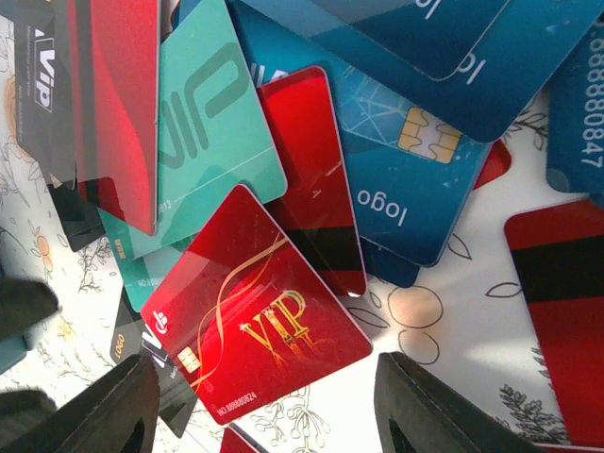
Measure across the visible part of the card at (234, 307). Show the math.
Physical size ≈ 5.4 cm
Opposite edges: (188, 248), (298, 389)
Size in pixels = √((298 − 188)² + (389 − 248)²) = 179 px
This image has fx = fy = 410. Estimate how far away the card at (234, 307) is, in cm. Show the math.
Depth = focal length × physical size ÷ size in pixels = 410 × 5.4 ÷ 179 = 12.4 cm
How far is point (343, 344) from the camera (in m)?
0.102
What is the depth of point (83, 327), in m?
0.206
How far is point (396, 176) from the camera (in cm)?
8.4
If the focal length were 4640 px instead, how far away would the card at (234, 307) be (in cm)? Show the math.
Depth = focal length × physical size ÷ size in pixels = 4640 × 5.4 ÷ 179 = 140.0 cm
